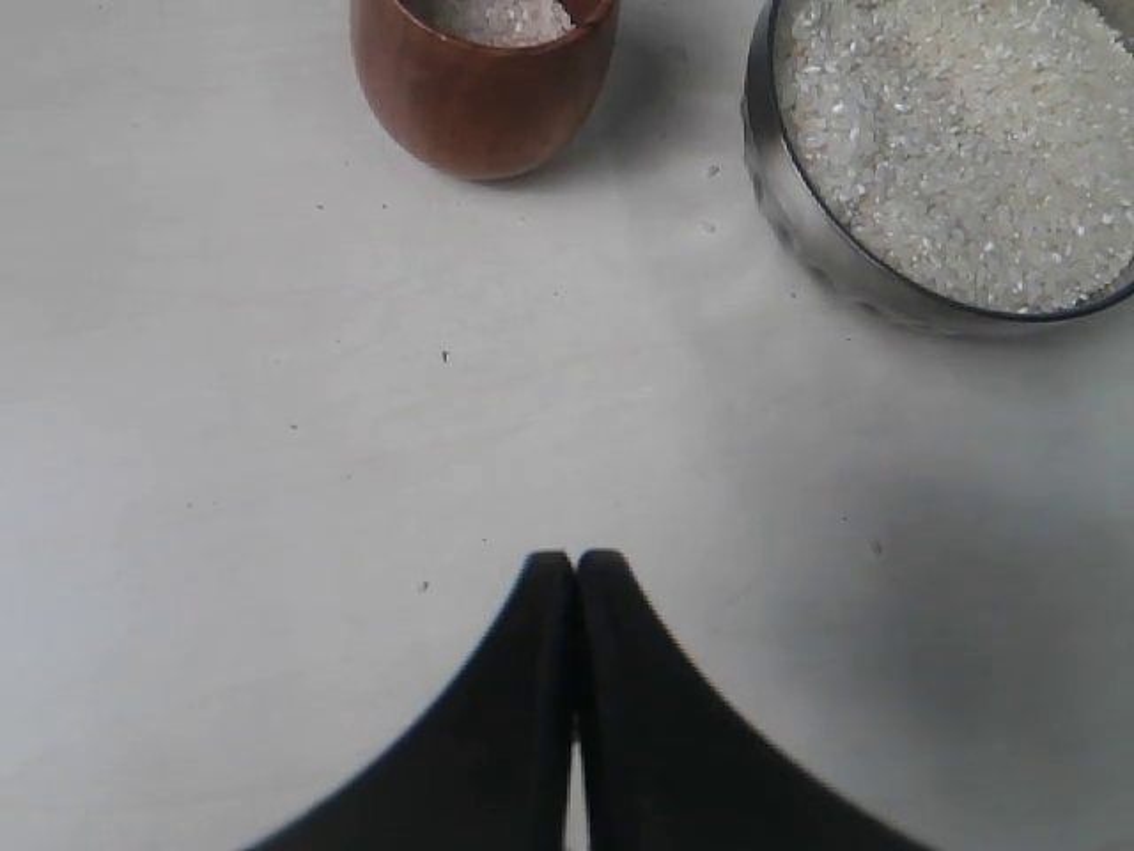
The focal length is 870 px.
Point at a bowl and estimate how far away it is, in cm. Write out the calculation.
Location: (482, 114)
Edge pixels: (364, 90), (599, 90)
Size in the image = 599 - 364 = 235 px
True size ≈ 6.7 cm
Distance = focal length * true size / size in the image = 870 * 6.7 / 235 = 24.8 cm
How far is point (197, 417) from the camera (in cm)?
25.8
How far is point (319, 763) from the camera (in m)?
0.243
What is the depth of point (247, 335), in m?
0.266
